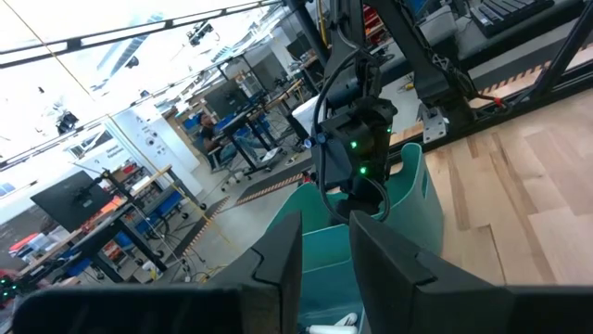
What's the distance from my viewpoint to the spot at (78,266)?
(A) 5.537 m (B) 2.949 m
(B) 2.949 m
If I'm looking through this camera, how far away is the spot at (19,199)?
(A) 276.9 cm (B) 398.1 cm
(B) 398.1 cm
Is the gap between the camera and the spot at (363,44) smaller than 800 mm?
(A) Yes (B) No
(A) Yes
